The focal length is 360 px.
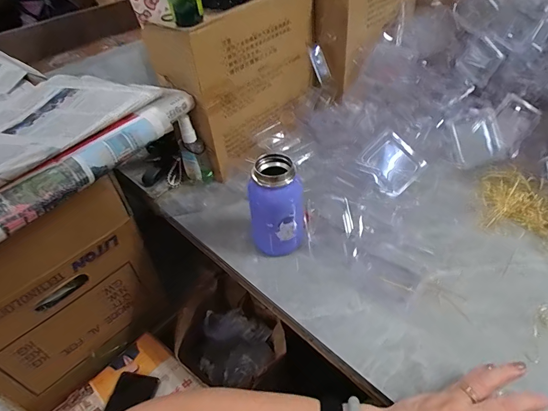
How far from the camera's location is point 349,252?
0.521 meters

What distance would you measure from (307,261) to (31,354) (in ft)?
1.646

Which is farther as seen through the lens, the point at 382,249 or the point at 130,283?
the point at 130,283

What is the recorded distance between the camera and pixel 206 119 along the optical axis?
0.595 meters

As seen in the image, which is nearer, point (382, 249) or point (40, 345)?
point (382, 249)

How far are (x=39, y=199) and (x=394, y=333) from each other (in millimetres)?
449

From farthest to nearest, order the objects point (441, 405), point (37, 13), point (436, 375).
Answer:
point (37, 13), point (436, 375), point (441, 405)

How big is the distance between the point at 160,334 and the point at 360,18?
791mm

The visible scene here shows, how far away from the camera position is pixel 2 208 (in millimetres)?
400

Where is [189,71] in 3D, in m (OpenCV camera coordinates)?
(-0.126, -0.201, 0.543)

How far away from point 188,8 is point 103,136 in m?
0.214

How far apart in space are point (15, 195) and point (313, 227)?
383 millimetres

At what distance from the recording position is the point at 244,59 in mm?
592

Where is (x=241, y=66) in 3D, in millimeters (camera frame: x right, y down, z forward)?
(-52, -228, 593)

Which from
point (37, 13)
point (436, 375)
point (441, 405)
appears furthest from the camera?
point (37, 13)

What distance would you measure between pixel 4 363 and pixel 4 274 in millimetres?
180

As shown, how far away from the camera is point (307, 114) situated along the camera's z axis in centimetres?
72.5

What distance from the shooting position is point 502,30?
70.4 cm

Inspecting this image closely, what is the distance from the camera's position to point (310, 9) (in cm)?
65.6

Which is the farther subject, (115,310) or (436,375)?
(115,310)

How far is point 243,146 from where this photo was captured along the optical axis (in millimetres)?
672

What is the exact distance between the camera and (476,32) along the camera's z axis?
706 mm

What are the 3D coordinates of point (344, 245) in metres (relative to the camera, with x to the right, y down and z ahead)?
(0.102, 0.059, 0.528)
